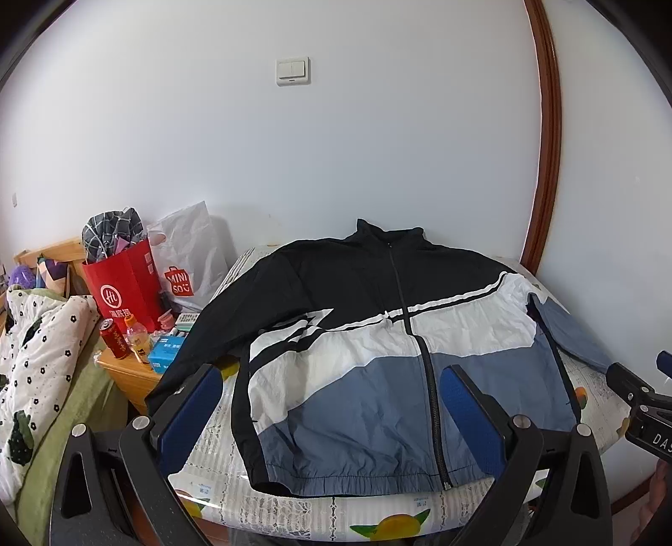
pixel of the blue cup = No blue cup visible
pixel of the black sleeve = x=197, y=353
